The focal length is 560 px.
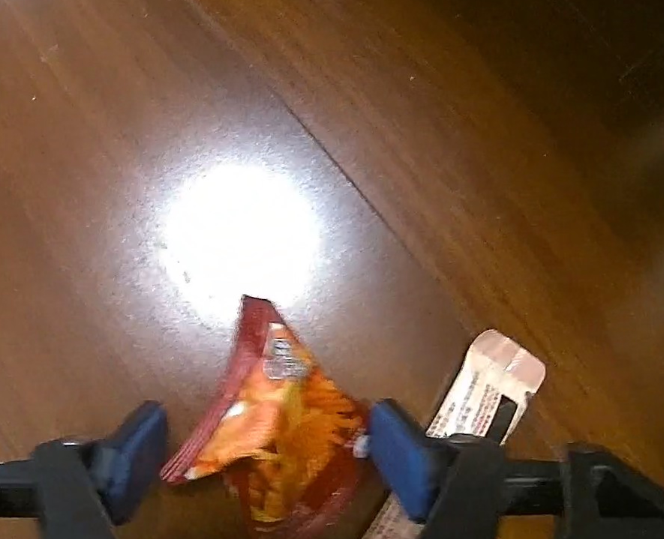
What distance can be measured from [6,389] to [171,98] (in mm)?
99

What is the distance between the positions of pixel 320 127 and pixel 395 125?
2.5 centimetres

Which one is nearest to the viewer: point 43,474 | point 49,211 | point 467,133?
point 43,474

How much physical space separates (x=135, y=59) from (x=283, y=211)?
0.226ft

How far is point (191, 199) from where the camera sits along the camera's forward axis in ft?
0.513

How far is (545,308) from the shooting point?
6.78 inches

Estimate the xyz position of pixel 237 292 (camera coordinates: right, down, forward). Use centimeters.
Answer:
(-2.6, 0.6, 15.3)

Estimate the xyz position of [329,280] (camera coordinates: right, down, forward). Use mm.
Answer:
(-1, 3, 159)

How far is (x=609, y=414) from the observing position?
169mm

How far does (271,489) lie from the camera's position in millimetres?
138

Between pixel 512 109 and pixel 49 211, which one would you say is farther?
pixel 512 109

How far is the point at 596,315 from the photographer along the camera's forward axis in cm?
17.6

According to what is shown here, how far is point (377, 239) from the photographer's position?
6.50 inches

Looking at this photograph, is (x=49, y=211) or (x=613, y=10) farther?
(x=613, y=10)

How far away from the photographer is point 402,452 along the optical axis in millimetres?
108

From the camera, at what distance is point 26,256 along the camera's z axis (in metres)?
0.141

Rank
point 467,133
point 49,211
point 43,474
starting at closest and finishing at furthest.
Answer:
point 43,474 < point 49,211 < point 467,133

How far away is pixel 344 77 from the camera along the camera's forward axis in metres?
0.176

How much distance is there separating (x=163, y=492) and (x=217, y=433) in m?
0.025

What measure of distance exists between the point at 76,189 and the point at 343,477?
0.111 m

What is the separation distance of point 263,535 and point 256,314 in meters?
0.061

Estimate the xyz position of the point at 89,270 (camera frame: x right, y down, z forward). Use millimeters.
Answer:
(-66, 0, 145)
